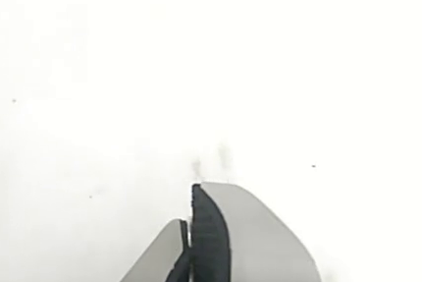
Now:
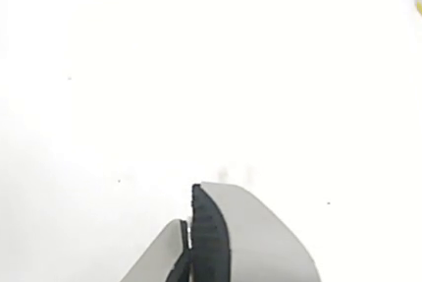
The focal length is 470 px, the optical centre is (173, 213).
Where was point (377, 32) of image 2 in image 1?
out of view
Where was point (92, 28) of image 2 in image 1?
out of view
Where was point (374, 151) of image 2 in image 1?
out of view
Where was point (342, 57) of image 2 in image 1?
out of view
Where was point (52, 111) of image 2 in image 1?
out of view
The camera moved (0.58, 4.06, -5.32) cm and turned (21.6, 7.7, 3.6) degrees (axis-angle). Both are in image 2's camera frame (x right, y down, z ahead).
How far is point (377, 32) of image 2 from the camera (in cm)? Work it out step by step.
Match in image 1: out of view, so can't triangulate
Depth ≈ 37.7 cm
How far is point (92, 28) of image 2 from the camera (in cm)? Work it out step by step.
Match in image 1: out of view, so can't triangulate
Depth ≈ 28.8 cm
